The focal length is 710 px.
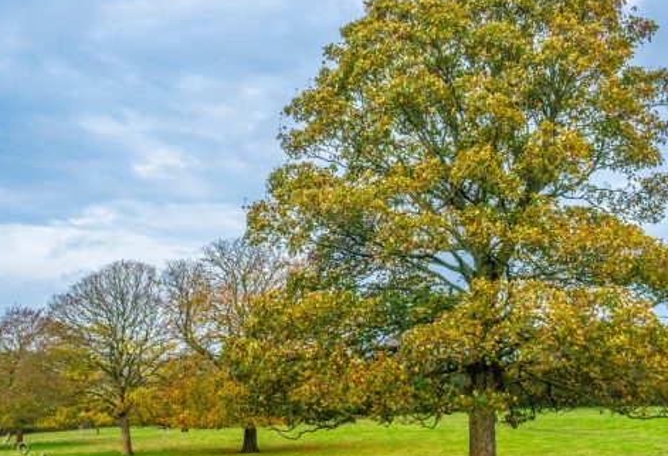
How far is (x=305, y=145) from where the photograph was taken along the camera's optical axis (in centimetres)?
2587

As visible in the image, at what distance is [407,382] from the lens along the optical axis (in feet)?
64.9

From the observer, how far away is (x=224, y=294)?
47.6 meters

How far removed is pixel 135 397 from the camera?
49.0 metres

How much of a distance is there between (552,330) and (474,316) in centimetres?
219

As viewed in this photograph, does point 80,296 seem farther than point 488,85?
Yes

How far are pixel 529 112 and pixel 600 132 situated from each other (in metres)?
2.37

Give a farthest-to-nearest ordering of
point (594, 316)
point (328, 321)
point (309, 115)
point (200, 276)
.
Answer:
point (200, 276), point (309, 115), point (328, 321), point (594, 316)

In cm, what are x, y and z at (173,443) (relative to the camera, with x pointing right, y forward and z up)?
(-1395, 6290, -1881)

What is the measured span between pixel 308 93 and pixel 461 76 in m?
5.65

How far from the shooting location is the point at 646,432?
57390 millimetres

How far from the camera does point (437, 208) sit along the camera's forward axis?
932 inches

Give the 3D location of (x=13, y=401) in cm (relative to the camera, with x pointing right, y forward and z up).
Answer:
(-2445, 5566, -1322)

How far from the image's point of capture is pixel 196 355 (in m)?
48.5

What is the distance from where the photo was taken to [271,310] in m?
22.6

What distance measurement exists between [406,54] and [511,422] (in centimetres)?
1198

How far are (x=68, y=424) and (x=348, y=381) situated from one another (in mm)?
39797

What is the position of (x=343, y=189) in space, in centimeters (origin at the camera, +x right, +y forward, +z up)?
(30, 2145, 115)

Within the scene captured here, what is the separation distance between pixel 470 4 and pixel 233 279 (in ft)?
95.4

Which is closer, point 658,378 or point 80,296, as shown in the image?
point 658,378

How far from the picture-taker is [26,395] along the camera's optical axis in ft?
179

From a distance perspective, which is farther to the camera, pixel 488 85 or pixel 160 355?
pixel 160 355

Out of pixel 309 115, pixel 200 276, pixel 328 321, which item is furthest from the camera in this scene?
pixel 200 276
